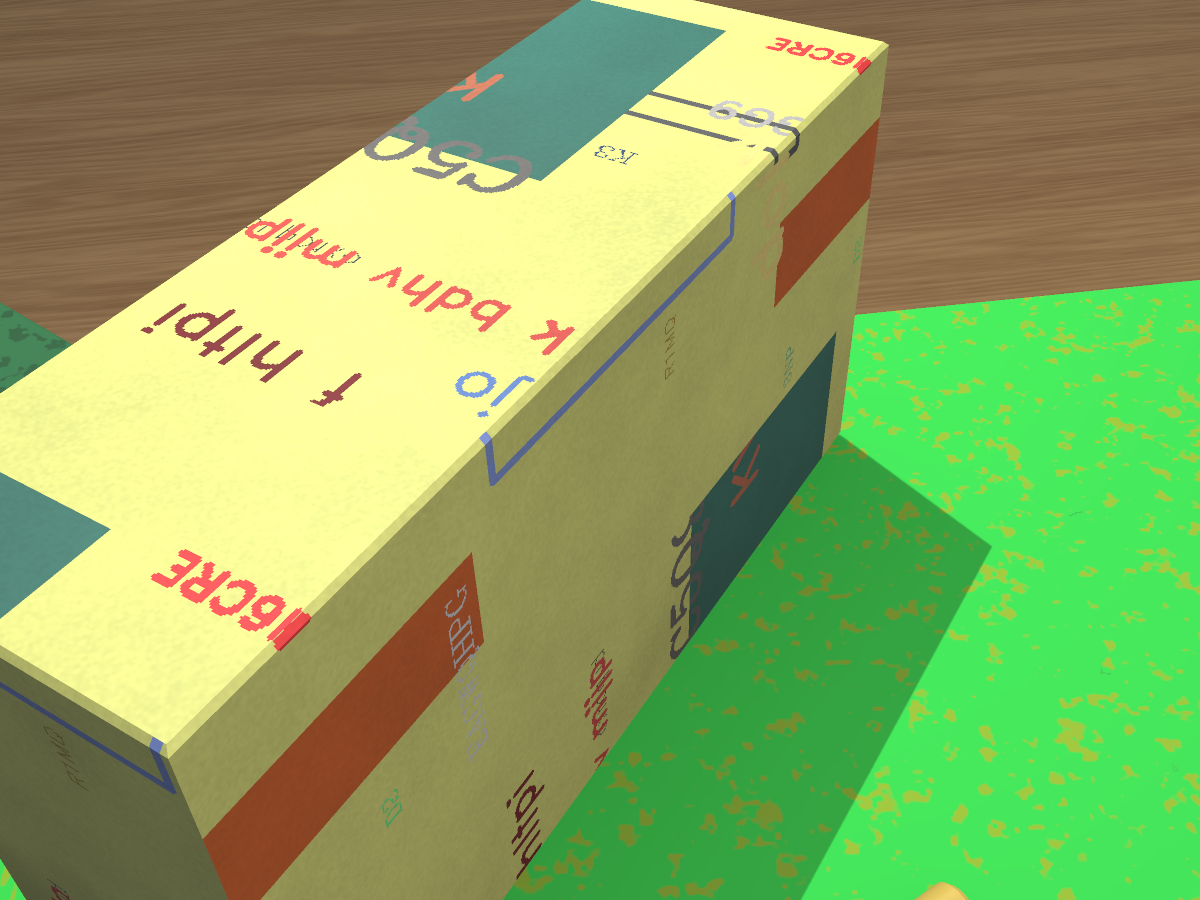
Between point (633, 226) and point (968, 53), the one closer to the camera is point (633, 226).
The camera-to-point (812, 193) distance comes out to 0.225 meters.
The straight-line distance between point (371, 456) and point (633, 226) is 0.058 meters.
